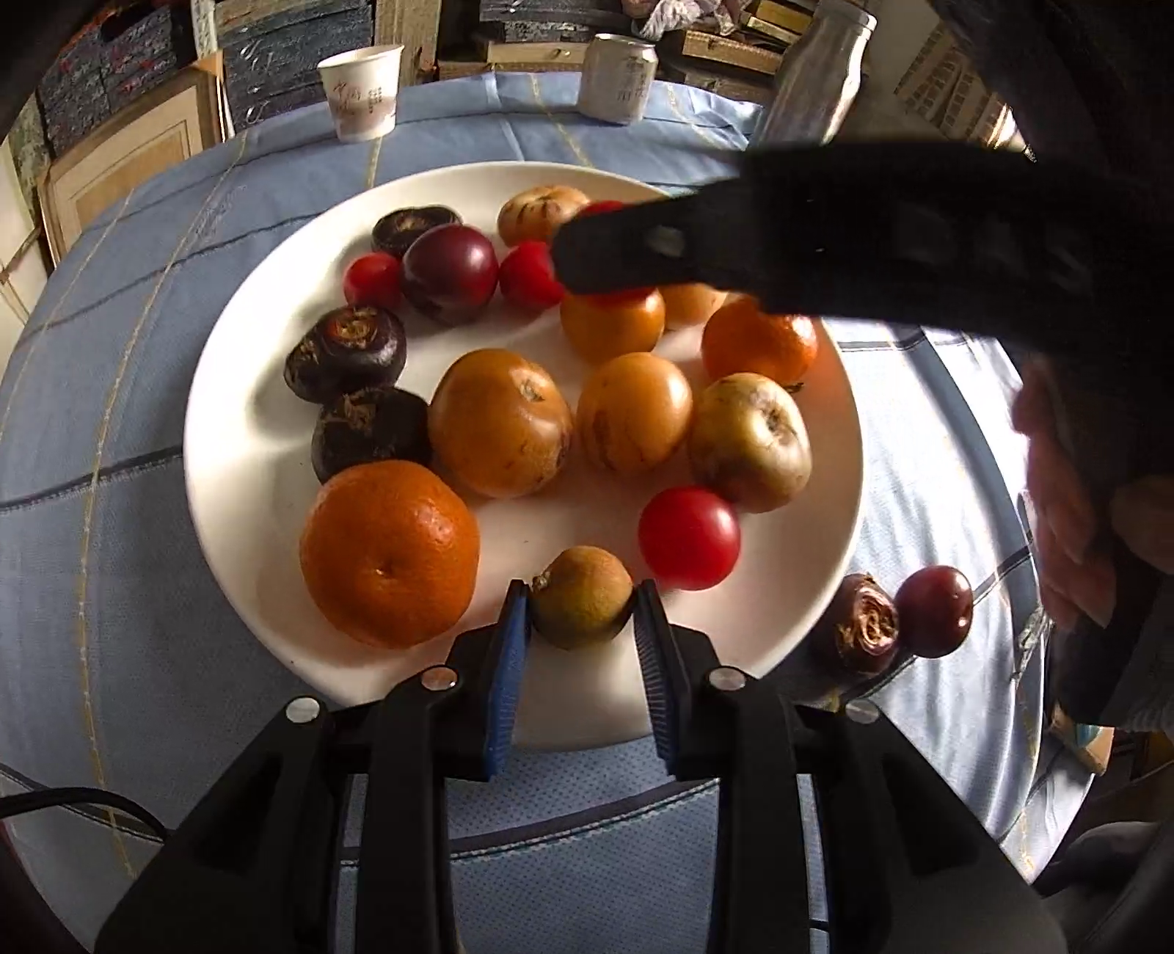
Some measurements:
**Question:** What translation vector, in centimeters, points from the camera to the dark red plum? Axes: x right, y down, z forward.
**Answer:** (-4.7, -7.6, 14.7)

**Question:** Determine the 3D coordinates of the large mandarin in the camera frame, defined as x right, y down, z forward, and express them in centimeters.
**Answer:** (-4.1, 1.5, 9.1)

